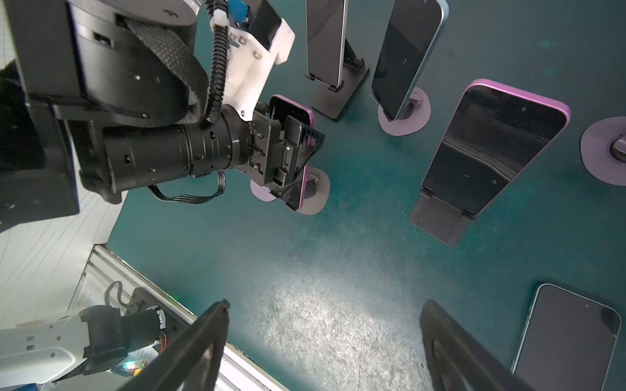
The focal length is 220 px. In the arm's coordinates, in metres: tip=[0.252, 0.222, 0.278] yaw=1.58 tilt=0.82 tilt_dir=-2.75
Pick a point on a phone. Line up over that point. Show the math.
Phone: at (300, 188)
Going straight down, the gripper lands at: (385, 271)
Error right in the image: about -0.099 m
Error up in the image: about 0.108 m
Image right, in the arm's axes = (cos(yaw), sin(yaw)) = (cos(1.58), sin(1.58)) = (-0.009, 1.000)
Image up, in the arm's axes = (-sin(yaw), cos(yaw)) = (-1.000, -0.009)
Move = error right * image right + error up * image up = -0.099 * (-0.009, 1.000) + 0.108 * (-1.000, -0.009) = (-0.107, -0.100) m
New position = tip + move = (0.252, 0.222) + (-0.107, -0.100) = (0.145, 0.122) m
Distance to move = sqrt((-0.107)^2 + (-0.100)^2) = 0.146 m
Lined up before moving (within 0.02 m)? 0.146 >= 0.02, so no
